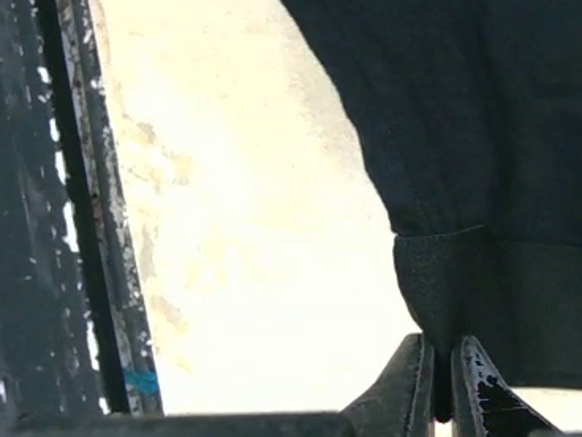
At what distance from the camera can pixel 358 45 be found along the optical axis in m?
0.200

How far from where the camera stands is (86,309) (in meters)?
0.286

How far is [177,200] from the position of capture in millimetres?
263

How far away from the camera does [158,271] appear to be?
272mm

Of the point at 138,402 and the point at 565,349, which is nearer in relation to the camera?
the point at 565,349

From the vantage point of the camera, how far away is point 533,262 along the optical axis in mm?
195

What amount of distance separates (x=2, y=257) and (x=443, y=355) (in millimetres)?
221

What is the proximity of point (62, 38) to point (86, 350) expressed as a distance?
0.385 ft

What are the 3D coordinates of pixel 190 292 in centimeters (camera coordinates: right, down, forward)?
(-3.4, 2.6, 26.7)

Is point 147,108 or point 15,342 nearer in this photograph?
point 147,108

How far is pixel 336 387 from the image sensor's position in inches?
9.63

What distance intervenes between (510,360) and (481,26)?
3.92 inches

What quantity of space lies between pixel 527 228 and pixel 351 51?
0.242ft

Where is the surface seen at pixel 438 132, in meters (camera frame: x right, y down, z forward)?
(0.043, -0.025, 0.197)

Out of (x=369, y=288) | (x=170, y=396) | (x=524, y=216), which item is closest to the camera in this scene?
(x=524, y=216)

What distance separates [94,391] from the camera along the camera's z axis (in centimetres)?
29.0

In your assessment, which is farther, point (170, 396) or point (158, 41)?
point (170, 396)

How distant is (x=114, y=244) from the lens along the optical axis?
0.279 metres

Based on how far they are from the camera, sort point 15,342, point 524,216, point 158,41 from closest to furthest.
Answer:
point 524,216 < point 158,41 < point 15,342

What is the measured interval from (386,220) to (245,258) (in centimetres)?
5.5

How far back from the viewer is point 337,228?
0.235 meters

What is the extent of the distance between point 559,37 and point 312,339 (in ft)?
0.431

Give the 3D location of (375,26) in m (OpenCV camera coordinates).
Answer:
(0.025, -0.056, 0.198)
